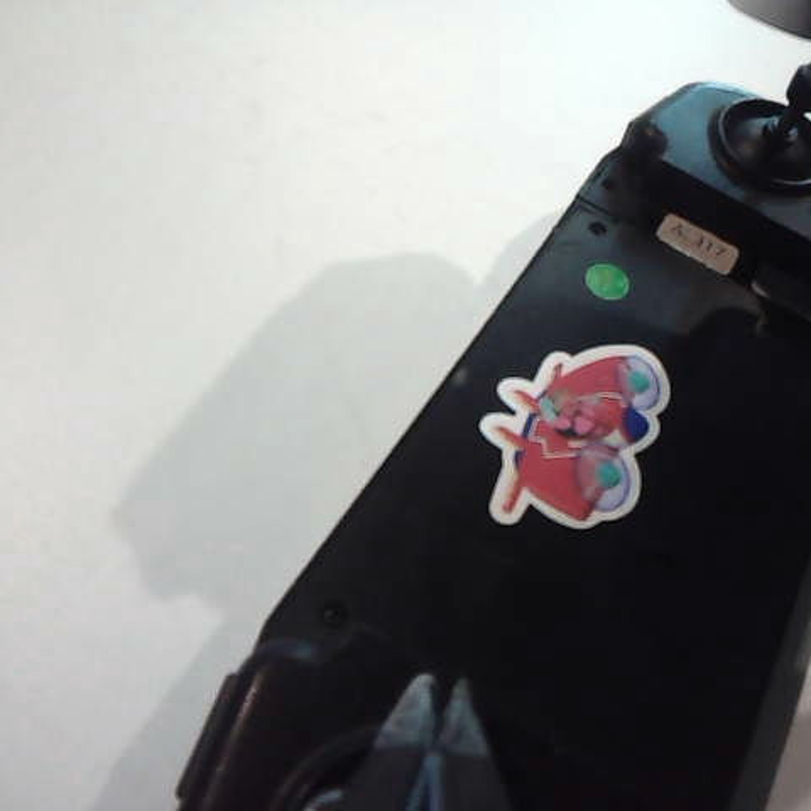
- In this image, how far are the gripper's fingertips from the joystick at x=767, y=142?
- About 15 cm
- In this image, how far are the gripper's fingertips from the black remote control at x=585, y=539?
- About 5 cm
